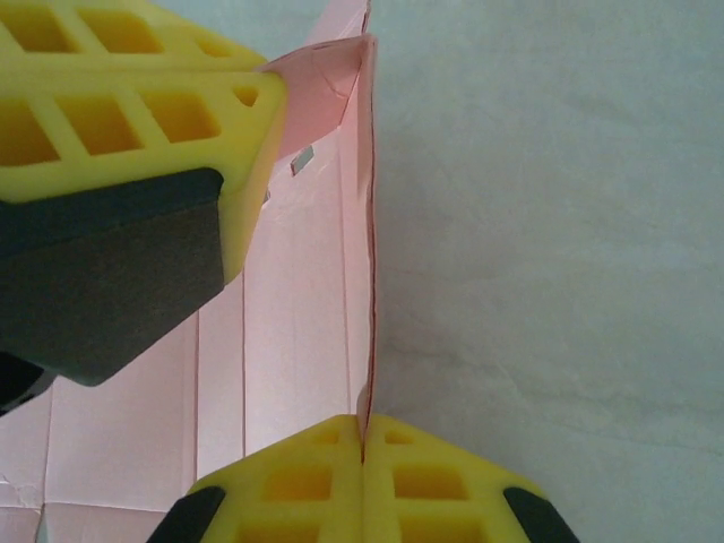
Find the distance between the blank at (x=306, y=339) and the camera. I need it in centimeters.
23.2
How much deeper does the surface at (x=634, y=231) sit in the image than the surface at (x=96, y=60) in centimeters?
14.5
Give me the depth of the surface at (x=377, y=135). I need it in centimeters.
26.8
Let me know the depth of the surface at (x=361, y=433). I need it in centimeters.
8.1
